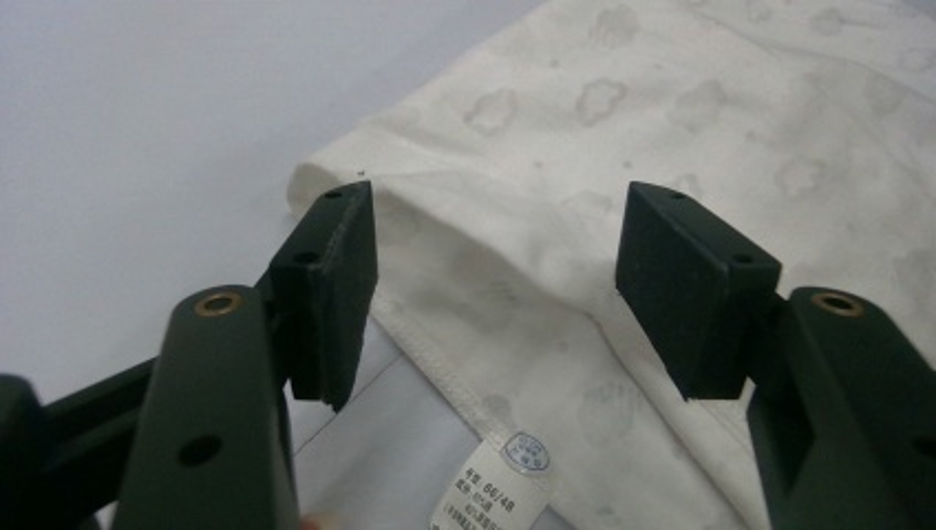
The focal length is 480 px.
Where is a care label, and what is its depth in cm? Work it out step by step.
Location: (495, 500)
Endpoints: (453, 481), (546, 481)
Apparent size = 546 - 453 = 93 px
Physical size ~ 2.4 cm
Depth = focal length * physical size / apparent size = 480 * 2.4 / 93 = 12.4 cm
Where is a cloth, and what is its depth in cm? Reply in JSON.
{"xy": [751, 104], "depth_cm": 18.9}
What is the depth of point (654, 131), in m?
0.178
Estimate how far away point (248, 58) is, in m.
0.175
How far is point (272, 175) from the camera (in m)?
0.155
